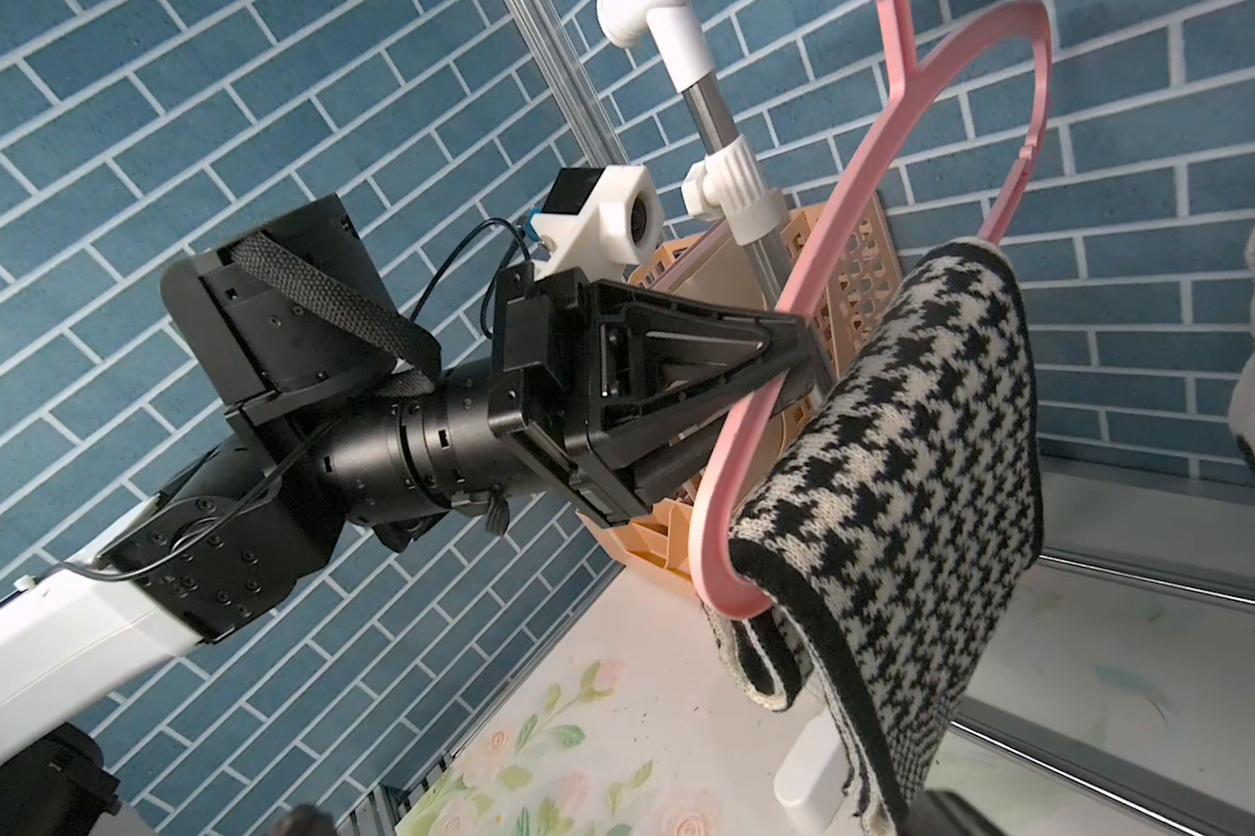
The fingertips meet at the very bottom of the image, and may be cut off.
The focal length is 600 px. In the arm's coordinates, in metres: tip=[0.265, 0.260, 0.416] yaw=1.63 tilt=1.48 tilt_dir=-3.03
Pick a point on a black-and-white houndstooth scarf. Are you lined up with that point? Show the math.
Black-and-white houndstooth scarf: at (910, 465)
Going straight down, the gripper lands: below the image
Gap right in the image ≈ 0.092 m
Gap up in the image ≈ 0.167 m
Image right, in the arm's axes = (cos(yaw), sin(yaw)) = (cos(1.63), sin(1.63)) = (-0.059, 0.998)
Image up, in the arm's axes = (-sin(yaw), cos(yaw)) = (-0.998, -0.059)
Move = gap right · image right + gap up · image up = 0.092 · (-0.059, 0.998) + 0.167 · (-0.998, -0.059) = (-0.172, 0.082) m
Goal = tip + move = (0.265, 0.260) + (-0.172, 0.082) = (0.093, 0.342) m
Distance to move = √((-0.172)² + 0.082²) = 0.191 m
Lined up (within 0.02 m)? 0.191 ≥ 0.02, so no
